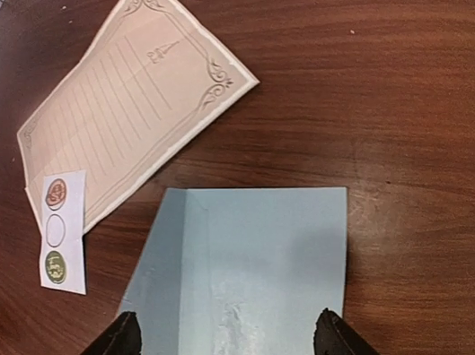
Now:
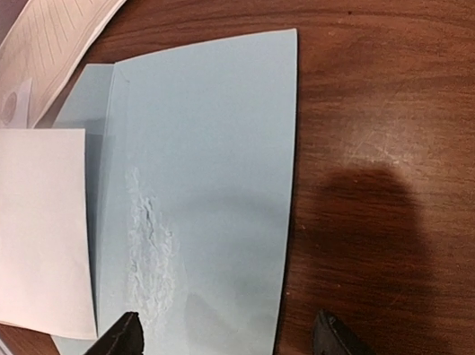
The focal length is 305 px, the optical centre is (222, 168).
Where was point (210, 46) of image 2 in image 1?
[287, 195]
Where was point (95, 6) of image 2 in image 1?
[164, 123]
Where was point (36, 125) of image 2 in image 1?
[97, 222]
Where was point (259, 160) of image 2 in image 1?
[324, 283]
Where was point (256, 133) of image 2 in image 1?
[323, 264]
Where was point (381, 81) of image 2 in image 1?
[403, 233]
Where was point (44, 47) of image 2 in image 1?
[98, 144]
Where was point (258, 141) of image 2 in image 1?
[324, 270]
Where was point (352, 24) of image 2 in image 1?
[389, 192]
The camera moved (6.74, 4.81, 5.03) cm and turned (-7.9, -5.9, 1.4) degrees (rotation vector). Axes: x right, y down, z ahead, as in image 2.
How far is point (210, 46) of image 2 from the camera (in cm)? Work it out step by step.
In image 1: (287, 195)
Lens distortion: too large to triangulate
Depth ≈ 13.8 cm
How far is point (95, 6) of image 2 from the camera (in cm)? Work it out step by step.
In image 1: (164, 123)
Lens distortion: too large to triangulate
Depth ≈ 18.3 cm
